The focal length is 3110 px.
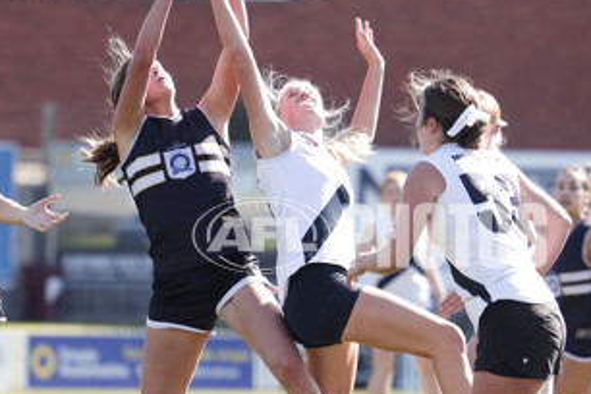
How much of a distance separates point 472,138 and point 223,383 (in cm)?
2958

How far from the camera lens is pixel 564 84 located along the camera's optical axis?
68410 mm

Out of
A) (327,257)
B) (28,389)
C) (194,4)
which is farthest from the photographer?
(194,4)

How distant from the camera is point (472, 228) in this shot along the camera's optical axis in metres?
12.3

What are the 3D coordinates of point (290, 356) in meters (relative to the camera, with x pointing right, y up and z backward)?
(-0.02, -0.67, -13.11)

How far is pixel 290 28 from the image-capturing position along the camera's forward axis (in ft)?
216

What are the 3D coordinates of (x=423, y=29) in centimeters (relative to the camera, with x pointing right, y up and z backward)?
(276, 359, -6688)

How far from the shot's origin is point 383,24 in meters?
66.8

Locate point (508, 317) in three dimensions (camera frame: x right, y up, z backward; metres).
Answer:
(0.83, -0.47, -12.09)

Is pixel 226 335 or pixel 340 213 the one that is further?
pixel 226 335

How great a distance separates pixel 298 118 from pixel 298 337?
1.36m

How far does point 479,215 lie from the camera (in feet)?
40.4

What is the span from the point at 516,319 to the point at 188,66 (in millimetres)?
53786

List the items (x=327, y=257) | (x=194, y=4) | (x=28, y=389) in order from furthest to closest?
(x=194, y=4), (x=28, y=389), (x=327, y=257)

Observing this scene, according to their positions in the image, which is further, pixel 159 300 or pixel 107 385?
pixel 107 385

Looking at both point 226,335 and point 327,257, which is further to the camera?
point 226,335

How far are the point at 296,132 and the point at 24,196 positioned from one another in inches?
1322

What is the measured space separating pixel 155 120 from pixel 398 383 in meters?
29.1

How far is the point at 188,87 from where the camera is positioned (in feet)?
210

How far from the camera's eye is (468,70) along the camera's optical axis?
67.5 metres

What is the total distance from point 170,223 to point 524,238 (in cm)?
165

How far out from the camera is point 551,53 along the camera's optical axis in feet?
224

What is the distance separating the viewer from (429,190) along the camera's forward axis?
12.3 m
